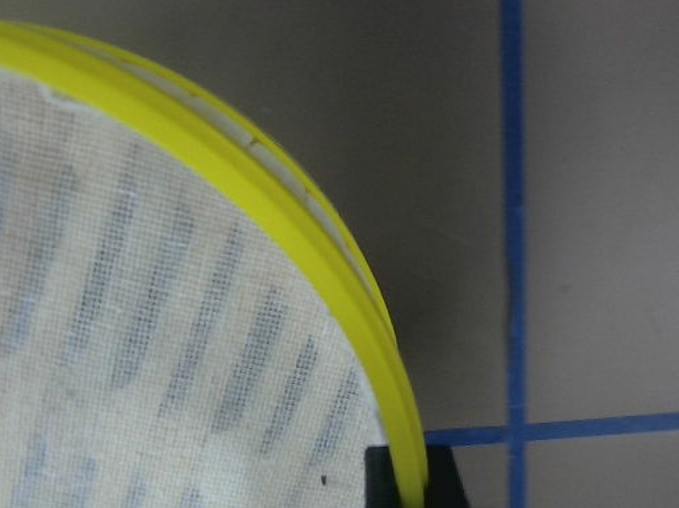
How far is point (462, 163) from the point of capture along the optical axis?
28.3 centimetres

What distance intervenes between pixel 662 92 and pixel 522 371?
0.146m

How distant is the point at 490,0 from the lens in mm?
270

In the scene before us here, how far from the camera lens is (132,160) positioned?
148mm

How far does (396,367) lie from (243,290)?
4.7cm

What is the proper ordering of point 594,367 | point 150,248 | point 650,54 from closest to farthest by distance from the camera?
1. point 150,248
2. point 650,54
3. point 594,367

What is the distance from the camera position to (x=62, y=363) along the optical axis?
16.5 cm

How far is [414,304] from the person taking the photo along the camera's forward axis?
29.6 cm

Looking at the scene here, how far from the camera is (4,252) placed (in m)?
0.157

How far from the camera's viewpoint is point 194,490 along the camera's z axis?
17.2cm

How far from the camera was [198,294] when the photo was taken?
0.523ft

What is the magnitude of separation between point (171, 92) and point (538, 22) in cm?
20.3

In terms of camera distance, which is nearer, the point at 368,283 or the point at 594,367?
the point at 368,283

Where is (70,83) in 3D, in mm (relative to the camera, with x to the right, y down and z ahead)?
(-51, -32, 119)

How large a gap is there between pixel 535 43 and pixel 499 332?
0.446 ft

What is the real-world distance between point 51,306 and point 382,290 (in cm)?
16.4

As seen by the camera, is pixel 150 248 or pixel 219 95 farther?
pixel 219 95

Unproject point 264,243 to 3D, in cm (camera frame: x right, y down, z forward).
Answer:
(-1.8, -0.3, 15.4)

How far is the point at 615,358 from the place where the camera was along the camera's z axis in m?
0.299

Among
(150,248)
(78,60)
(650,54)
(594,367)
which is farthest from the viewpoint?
(594,367)

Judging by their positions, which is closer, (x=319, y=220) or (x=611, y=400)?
(x=319, y=220)

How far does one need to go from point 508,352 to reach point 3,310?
0.222m

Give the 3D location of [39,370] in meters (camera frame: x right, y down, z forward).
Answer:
(-0.079, 0.031, 0.166)
